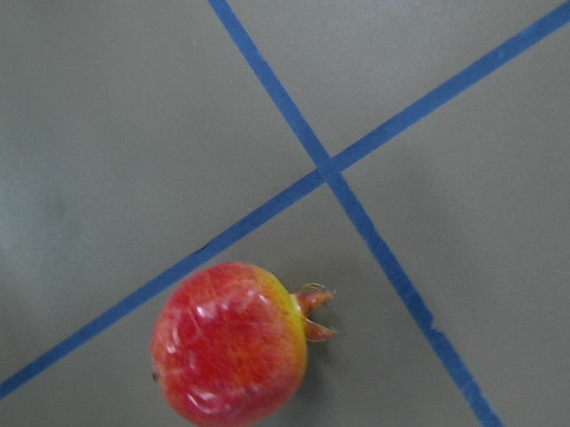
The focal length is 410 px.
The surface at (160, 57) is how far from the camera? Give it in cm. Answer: Approximately 27.6 centimeters
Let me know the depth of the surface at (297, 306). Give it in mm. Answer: Approximately 209 millimeters
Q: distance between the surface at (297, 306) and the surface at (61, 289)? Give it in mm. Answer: Approximately 184 millimeters
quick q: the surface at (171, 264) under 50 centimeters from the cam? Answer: Yes
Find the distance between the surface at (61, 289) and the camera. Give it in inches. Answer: Approximately 11.4 inches
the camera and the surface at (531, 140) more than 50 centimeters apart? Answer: No
